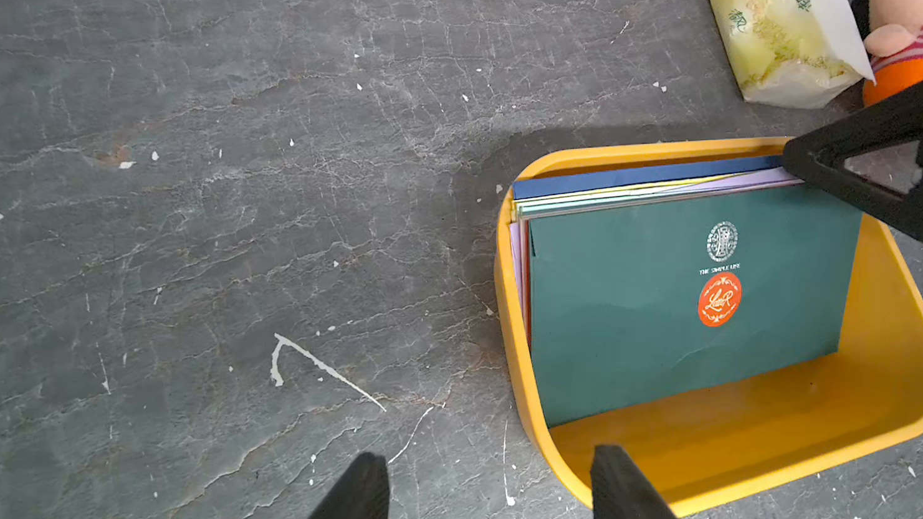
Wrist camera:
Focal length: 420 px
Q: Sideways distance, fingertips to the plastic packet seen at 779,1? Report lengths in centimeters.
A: 24.1 cm right
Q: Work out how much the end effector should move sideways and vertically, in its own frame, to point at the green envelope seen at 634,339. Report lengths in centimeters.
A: 7.6 cm right, 5.3 cm down
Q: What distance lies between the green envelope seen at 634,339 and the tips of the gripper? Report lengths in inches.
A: Approx. 5.7 in
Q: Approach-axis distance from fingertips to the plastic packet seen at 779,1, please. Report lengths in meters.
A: Approx. 0.330 m
